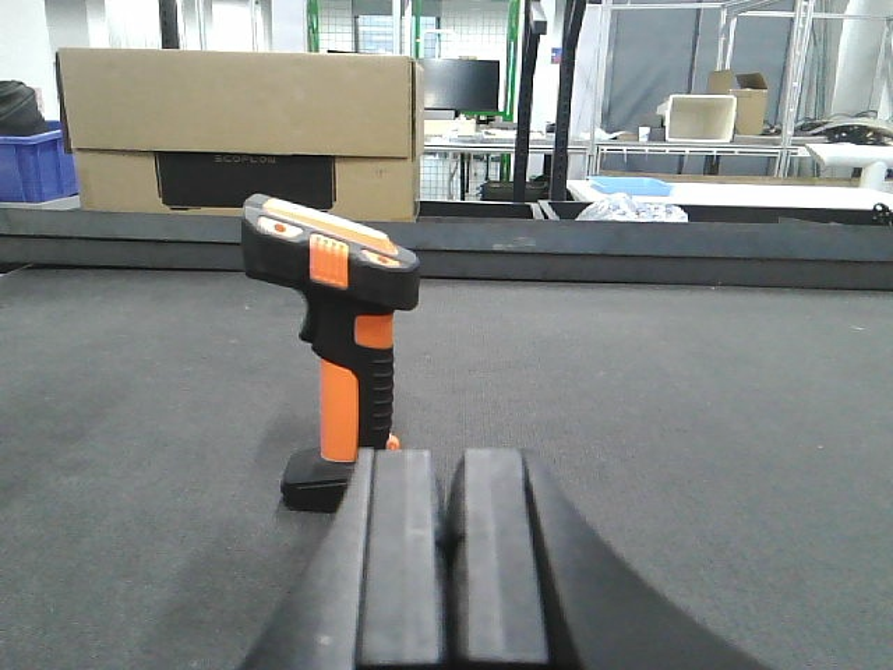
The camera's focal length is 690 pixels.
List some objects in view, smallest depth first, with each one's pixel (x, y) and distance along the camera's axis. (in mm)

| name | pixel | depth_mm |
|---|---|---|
| orange black handheld scanner | [352, 278] | 385 |
| brown cardboard box | [148, 130] | 988 |

